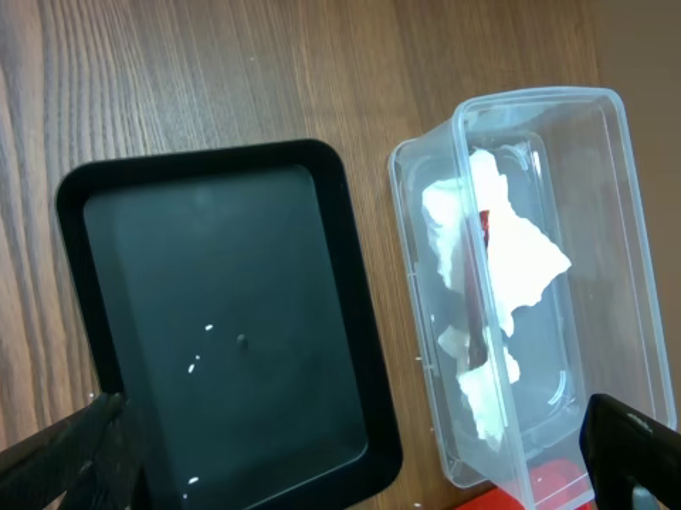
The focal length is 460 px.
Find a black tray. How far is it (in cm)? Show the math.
Location: (227, 326)
Opposite edges: (97, 362), (368, 303)
Size in the image = √((368 − 97)² + (362 − 303)²) = 277 px
Physical size ≈ 19.6 cm
Distance from the camera = focal length × physical size ÷ size in the image = 460 × 19.6 ÷ 277 = 32.5 cm
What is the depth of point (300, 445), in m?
0.36
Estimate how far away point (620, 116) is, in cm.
39.4
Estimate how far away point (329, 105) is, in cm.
38.8
